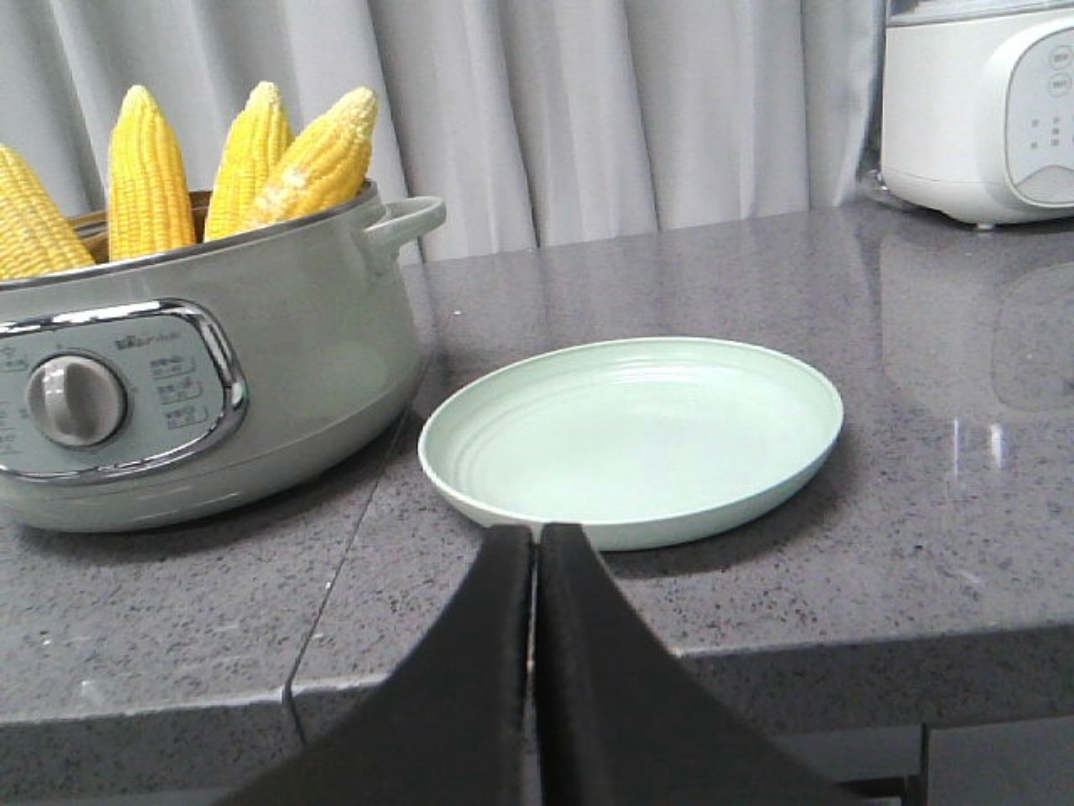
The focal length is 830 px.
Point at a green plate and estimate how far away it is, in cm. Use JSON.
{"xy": [638, 429], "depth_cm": 42.8}
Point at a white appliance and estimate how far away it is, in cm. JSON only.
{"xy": [982, 109], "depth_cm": 63.9}
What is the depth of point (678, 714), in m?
0.072
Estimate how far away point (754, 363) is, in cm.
43.8
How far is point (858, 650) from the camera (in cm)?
28.1
